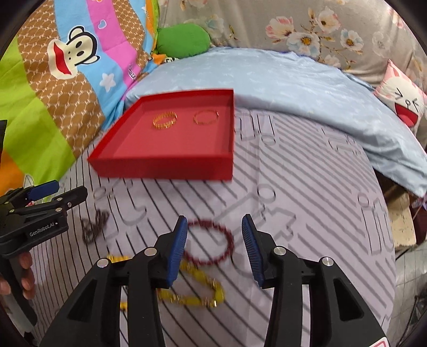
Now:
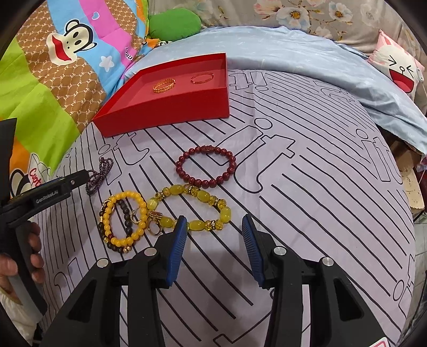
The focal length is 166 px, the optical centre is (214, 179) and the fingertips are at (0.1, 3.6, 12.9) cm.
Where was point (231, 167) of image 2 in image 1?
[229, 247]
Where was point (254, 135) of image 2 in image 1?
[255, 208]
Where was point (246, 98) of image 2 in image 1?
[251, 154]
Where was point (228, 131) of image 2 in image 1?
[229, 202]
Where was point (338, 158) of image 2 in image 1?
[334, 237]
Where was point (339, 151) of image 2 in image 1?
[337, 227]
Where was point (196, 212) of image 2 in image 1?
[192, 287]
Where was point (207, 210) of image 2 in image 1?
[203, 287]
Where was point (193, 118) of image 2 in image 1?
[193, 179]
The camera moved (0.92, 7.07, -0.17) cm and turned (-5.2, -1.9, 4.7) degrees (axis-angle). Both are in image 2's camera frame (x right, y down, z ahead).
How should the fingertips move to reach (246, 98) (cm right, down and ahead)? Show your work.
In image 1: (251, 154)
Lens distortion: too large to triangulate
Depth by eye ≈ 25.8 cm
Right of the camera ≈ 5.6 cm
Down from the camera ≈ -14.1 cm
Offset = (right, down, depth) − fingertips = (5.6, -14.1, 25.8) − (0.1, 3.6, 12.9) = (5.5, -17.7, 12.9) cm
Would closing now pinch that exact spot? no
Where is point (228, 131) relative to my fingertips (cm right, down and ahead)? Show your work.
In image 1: (229, 202)
Lens distortion: small
Corrected for the turn = (229, 202) rotated by (5.2, 1.9, -4.7) degrees = (236, 185)
Disparity in y = 185 − 131 = 54 px
Pixels from centre = 185 − 179 = 6 px
Depth = (focal length × move down − pixels from centre × move ahead) / disparity = (166 × 7.07 − 6 × (-0.17)) / 54 = (1173.62 − (-1.02)) / 54 = 1174.64 / 54 = 21.8 cm
Right of the camera ≈ 2.0 cm
Down from the camera ≈ -6.4 cm
Offset = (right, down, depth) − fingertips = (2.0, -6.4, 21.8) − (0.1, 3.6, 12.9) = (1.9, -10.0, 8.9) cm
Would closing now pinch that exact spot? no
